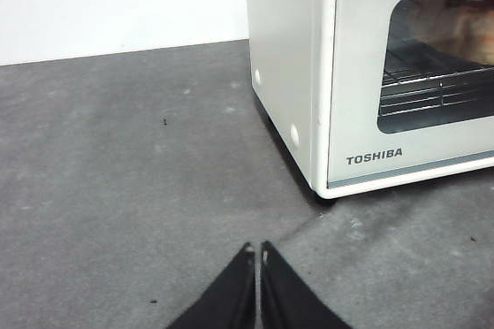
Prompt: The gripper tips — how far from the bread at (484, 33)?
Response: 25.1 centimetres.

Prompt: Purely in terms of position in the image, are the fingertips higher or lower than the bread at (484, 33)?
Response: Lower.

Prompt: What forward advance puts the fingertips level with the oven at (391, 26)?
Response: 12.4 centimetres.

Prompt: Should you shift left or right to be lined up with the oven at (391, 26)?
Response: Right.

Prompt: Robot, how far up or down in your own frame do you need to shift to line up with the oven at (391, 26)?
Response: 6.1 centimetres up.

